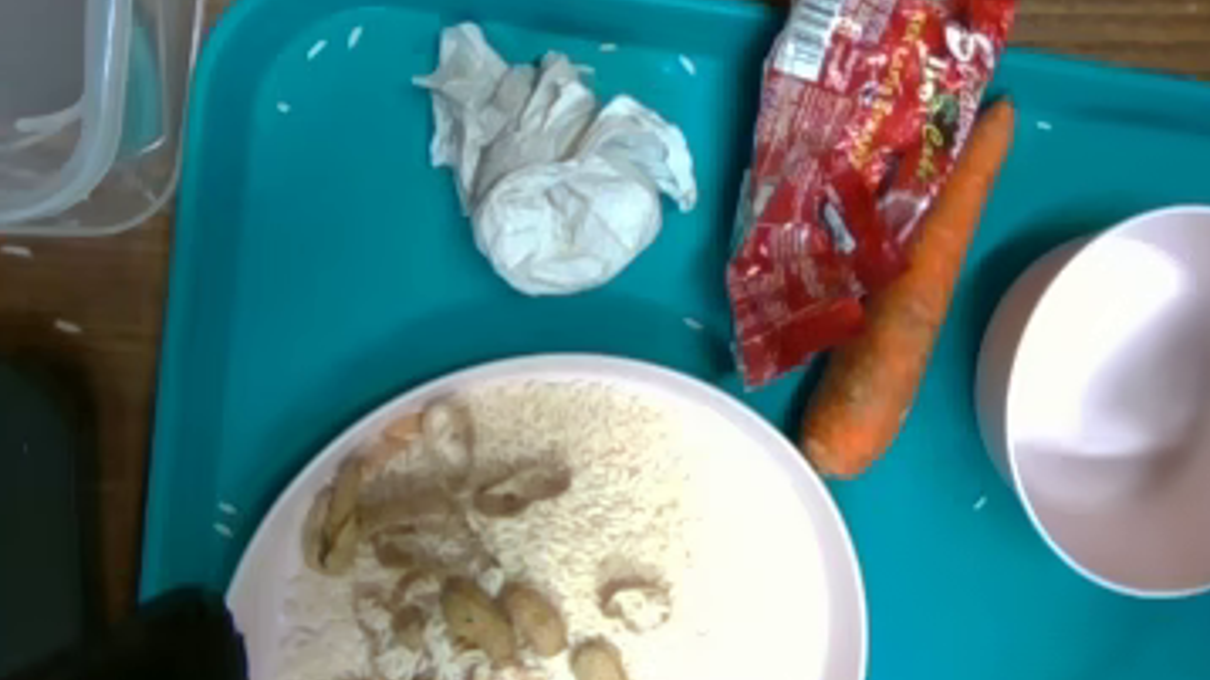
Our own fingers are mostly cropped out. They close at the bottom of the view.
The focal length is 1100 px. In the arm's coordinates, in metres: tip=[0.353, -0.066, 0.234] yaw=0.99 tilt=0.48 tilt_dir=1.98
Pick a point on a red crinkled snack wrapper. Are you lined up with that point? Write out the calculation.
Red crinkled snack wrapper: at (887, 49)
Spot straight below the gripper: (536, 323)
Gap right in the image ≈ 0.096 m
Gap up in the image ≈ 0.081 m
Image right, in the arm's axes = (cos(yaw), sin(yaw)) = (cos(0.99), sin(0.99)) = (0.549, 0.836)
Image up, in the arm's axes = (-sin(yaw), cos(yaw)) = (-0.836, 0.549)
Move = gap right · image right + gap up · image up = 0.096 · (0.549, 0.836) + 0.081 · (-0.836, 0.549) = (-0.015, 0.125) m
Target = tip + move = (0.353, -0.066) + (-0.015, 0.125) = (0.338, 0.059) m
Length of the move = √((-0.015)² + 0.125²) = 0.126 m
Lined up (within 0.02 m)? 0.126 ≥ 0.02, so no
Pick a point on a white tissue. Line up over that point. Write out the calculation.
White tissue: at (566, 167)
Spot straight below the gripper: (536, 323)
Gap right in the image ≈ 0.005 m
Gap up in the image ≈ 0.045 m
Image right, in the arm's axes = (cos(yaw), sin(yaw)) = (cos(0.99), sin(0.99)) = (0.549, 0.836)
Image up, in the arm's axes = (-sin(yaw), cos(yaw)) = (-0.836, 0.549)
Move = gap right · image right + gap up · image up = 0.005 · (0.549, 0.836) + 0.045 · (-0.836, 0.549) = (-0.035, 0.029) m
Target = tip + move = (0.353, -0.066) + (-0.035, 0.029) = (0.318, -0.037) m
Length of the move = √((-0.035)² + 0.029²) = 0.045 m
Lined up before the move (within 0.02 m)? 0.045 ≥ 0.02, so no
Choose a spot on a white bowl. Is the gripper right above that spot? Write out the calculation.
White bowl: at (1157, 373)
Spot straight below the gripper: (536, 323)
Gap right in the image ≈ 0.211 m
Gap up in the image ≈ -0.022 m
Image right, in the arm's axes = (cos(yaw), sin(yaw)) = (cos(0.99), sin(0.99)) = (0.549, 0.836)
Image up, in the arm's axes = (-sin(yaw), cos(yaw)) = (-0.836, 0.549)
Move = gap right · image right + gap up · image up = 0.211 · (0.549, 0.836) + (-0.022) · (-0.836, 0.549) = (0.134, 0.164) m
Target = tip + move = (0.353, -0.066) + (0.134, 0.164) = (0.487, 0.098) m
Length of the move = √(0.134² + 0.164²) = 0.212 m
Lined up (within 0.02 m)? 0.212 ≥ 0.02, so no
